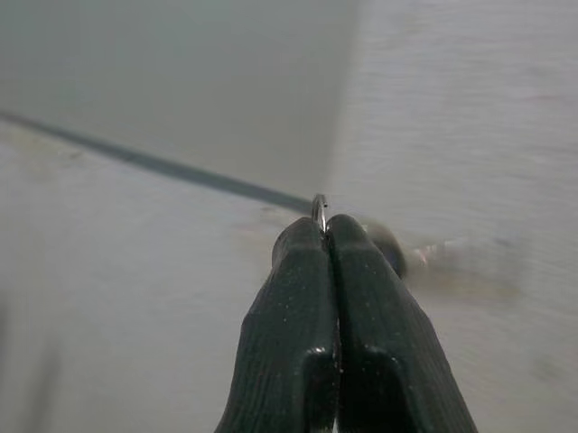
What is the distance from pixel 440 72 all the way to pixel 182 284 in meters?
0.215

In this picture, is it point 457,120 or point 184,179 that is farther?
point 184,179

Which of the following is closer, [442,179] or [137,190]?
[442,179]

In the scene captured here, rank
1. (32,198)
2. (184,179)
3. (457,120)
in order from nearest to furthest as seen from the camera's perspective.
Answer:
(457,120), (184,179), (32,198)

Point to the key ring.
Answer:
(319,209)

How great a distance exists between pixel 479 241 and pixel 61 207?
301mm

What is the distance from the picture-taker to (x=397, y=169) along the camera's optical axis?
0.180m

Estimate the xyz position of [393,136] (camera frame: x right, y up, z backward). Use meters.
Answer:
(0.050, 0.036, -0.176)

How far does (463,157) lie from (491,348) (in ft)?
0.343

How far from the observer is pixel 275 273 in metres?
0.071

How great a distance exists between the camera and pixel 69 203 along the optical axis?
11.42 inches

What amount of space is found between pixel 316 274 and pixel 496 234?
0.140 meters

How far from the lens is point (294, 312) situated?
0.061 meters

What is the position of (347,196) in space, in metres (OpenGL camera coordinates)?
(0.031, 0.009, -0.195)

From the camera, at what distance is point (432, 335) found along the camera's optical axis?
0.064 m

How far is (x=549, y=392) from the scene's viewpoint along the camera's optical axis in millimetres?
191

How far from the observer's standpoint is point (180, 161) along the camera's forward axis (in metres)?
0.230

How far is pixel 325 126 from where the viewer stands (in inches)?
7.33
